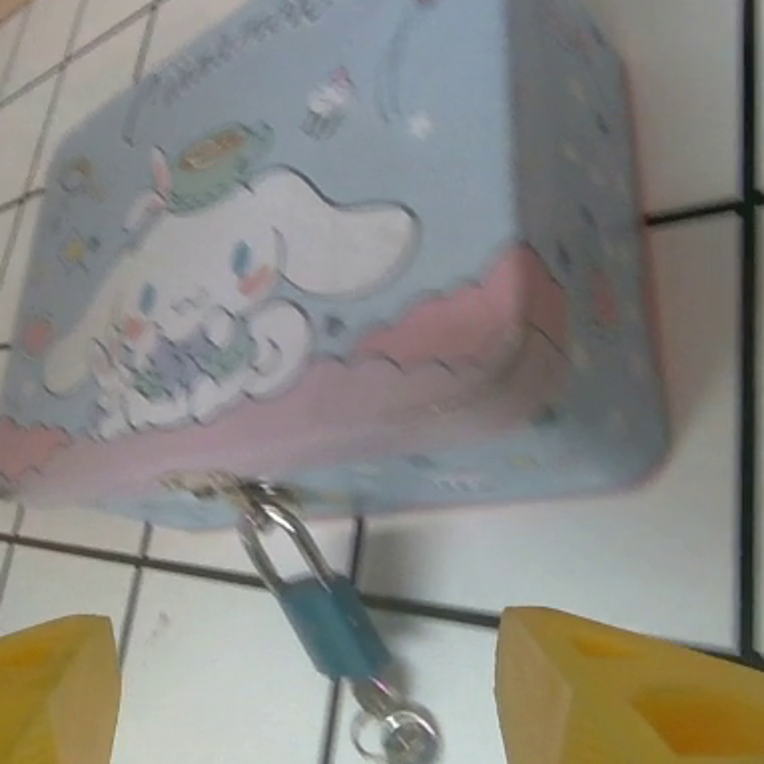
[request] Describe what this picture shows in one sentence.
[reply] A pastel blue and pink box with a white long-eared cartoon character sits on white tiles, with a blue padlock hanging from its latch and yellow gripper fingers at the bottom corners.
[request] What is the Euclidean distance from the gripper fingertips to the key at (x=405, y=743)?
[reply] 11.9 cm
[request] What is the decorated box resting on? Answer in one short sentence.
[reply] The box is resting on a white tiled surface with dark grout lines.
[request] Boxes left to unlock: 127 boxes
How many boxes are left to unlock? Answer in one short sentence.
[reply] There are 127 boxes left to unlock.
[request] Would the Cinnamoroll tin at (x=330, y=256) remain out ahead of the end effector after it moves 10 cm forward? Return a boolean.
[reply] false
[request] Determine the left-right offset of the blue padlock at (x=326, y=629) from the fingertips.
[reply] 0.7 cm to the right
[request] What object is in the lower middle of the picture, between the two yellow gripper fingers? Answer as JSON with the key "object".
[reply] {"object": "padlock with a key in it"}
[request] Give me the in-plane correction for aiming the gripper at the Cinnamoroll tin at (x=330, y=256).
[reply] 0.6 cm to the right; 2.1 cm up
